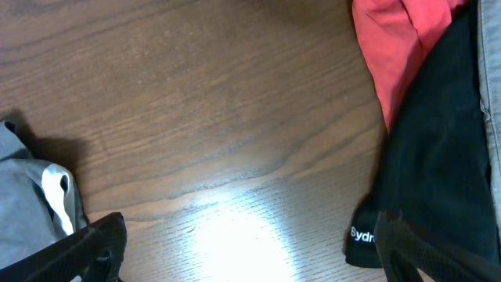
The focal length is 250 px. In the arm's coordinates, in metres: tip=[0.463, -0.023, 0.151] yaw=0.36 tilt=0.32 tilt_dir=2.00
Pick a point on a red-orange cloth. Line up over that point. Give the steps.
Red-orange cloth: at (401, 26)
Spot straight below the gripper: (253, 158)
Gap right in the picture ≈ 0.133 m
Gap up in the picture ≈ 0.123 m
Picture right, in the arm's axes = (cos(yaw), sin(yaw)) = (cos(0.36), sin(0.36)) = (0.936, 0.352)
Picture up, in the arm's axes = (-sin(yaw), cos(yaw)) = (-0.352, 0.936)
Move = gap right * picture right + gap up * picture up = 0.133 * (0.936, 0.352) + 0.123 * (-0.352, 0.936) = (0.081, 0.162) m
Target = tip + move = (0.463, -0.023) + (0.081, 0.162) = (0.544, 0.139) m
Distance to move = sqrt(0.081^2 + 0.162^2) = 0.181 m
Lined up before moving (within 0.02 m)? 0.181 >= 0.02, so no
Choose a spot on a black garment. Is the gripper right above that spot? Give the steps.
Black garment: at (430, 188)
Spot straight below the gripper: (253, 158)
Gap right in the picture ≈ 0.170 m
Gap up in the picture ≈ -0.025 m
Picture right, in the arm's axes = (cos(yaw), sin(yaw)) = (cos(0.36), sin(0.36)) = (0.936, 0.352)
Picture up, in the arm's axes = (-sin(yaw), cos(yaw)) = (-0.352, 0.936)
Move = gap right * picture right + gap up * picture up = 0.170 * (0.936, 0.352) + (-0.025) * (-0.352, 0.936) = (0.168, 0.036) m
Target = tip + move = (0.463, -0.023) + (0.168, 0.036) = (0.631, 0.013) m
Distance to move = sqrt(0.168^2 + 0.036^2) = 0.172 m
Lined up (within 0.02 m)? 0.172 >= 0.02, so no
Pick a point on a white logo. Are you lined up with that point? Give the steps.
White logo: at (365, 236)
Spot straight below the gripper: (253, 158)
Gap right in the picture ≈ 0.113 m
Gap up in the picture ≈ -0.077 m
Picture right, in the arm's axes = (cos(yaw), sin(yaw)) = (cos(0.36), sin(0.36)) = (0.936, 0.352)
Picture up, in the arm's axes = (-sin(yaw), cos(yaw)) = (-0.352, 0.936)
Move = gap right * picture right + gap up * picture up = 0.113 * (0.936, 0.352) + (-0.077) * (-0.352, 0.936) = (0.133, -0.032) m
Target = tip + move = (0.463, -0.023) + (0.133, -0.032) = (0.596, -0.055) m
Distance to move = sqrt(0.133^2 + (-0.032)^2) = 0.137 m
Lined up (within 0.02 m)? 0.137 >= 0.02, so no
